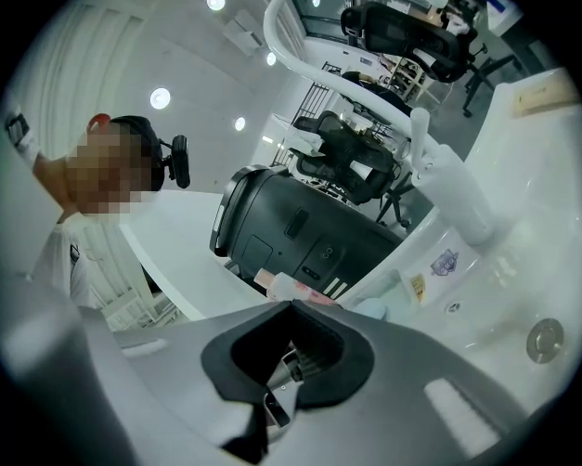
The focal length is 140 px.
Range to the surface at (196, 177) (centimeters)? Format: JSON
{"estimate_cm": 433.4}
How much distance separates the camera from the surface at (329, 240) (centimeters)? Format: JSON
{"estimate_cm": 51.9}
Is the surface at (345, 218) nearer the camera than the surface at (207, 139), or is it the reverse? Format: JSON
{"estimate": "surface at (345, 218)"}
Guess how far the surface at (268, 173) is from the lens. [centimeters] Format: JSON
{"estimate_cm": 57.3}
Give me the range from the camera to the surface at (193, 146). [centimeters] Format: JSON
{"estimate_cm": 345.1}
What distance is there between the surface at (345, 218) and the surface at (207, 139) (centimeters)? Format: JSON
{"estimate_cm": 528.4}
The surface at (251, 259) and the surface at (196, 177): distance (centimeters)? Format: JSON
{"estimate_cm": 537.0}
